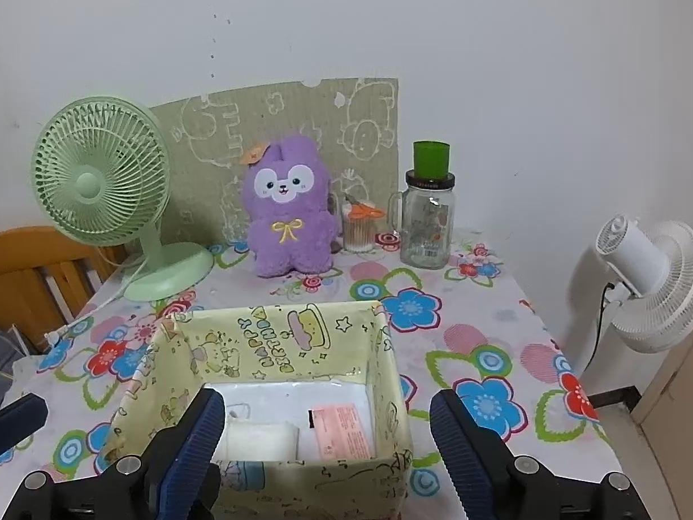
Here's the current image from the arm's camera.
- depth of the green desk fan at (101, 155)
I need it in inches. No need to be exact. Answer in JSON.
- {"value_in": 13}
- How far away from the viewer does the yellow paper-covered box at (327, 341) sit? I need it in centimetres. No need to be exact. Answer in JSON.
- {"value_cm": 30}
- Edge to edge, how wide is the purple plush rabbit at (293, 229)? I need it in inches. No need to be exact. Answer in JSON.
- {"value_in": 5}
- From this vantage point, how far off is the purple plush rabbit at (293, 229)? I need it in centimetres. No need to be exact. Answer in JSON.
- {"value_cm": 49}
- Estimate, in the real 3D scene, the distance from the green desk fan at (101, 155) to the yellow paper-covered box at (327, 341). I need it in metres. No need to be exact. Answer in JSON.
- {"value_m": 0.35}
